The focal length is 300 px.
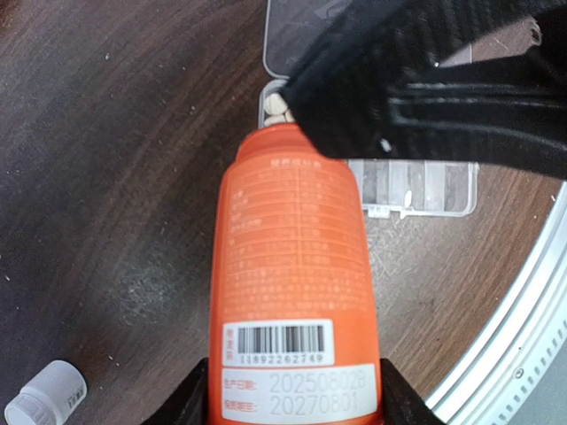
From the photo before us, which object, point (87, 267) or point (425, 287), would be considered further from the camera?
point (425, 287)

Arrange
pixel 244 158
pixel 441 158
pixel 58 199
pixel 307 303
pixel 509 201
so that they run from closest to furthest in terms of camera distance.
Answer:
pixel 441 158 < pixel 307 303 < pixel 244 158 < pixel 58 199 < pixel 509 201

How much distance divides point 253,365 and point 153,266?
0.112 meters

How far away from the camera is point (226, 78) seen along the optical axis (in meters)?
0.151

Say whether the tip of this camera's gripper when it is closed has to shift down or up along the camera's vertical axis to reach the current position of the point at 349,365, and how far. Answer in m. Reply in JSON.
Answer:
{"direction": "up", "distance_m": 0.019}

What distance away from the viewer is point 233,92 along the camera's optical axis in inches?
5.98

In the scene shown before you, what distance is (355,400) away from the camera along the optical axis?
6.2 cm

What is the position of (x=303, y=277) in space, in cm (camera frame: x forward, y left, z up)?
(7.1, -0.3, -1.3)

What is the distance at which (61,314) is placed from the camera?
14.5cm

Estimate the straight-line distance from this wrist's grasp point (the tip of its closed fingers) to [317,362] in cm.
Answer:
3.7

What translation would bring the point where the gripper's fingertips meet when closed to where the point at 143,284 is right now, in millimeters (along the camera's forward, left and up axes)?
(58, 84, 18)

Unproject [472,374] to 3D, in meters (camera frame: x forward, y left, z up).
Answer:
(0.184, -0.143, -0.120)

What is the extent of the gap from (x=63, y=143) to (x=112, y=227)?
2.47 inches

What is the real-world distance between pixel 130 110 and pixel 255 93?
0.072 metres

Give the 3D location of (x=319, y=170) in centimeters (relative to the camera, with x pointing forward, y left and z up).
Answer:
(8.6, -0.8, 1.5)

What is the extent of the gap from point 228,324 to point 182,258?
0.094m

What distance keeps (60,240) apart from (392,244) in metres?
0.200

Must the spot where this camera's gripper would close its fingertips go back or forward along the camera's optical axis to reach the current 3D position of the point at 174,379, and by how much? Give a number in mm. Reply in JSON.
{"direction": "forward", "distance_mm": 63}

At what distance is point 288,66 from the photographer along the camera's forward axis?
0.155 m

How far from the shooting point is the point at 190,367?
15.7cm

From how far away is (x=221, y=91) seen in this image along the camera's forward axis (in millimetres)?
151

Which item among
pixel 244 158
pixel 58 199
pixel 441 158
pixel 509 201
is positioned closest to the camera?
pixel 441 158

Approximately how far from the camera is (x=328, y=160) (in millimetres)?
90

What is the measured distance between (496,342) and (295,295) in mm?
214

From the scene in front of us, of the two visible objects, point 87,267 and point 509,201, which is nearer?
point 87,267

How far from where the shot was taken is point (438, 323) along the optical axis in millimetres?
177

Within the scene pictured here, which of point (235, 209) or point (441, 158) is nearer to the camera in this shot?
point (441, 158)
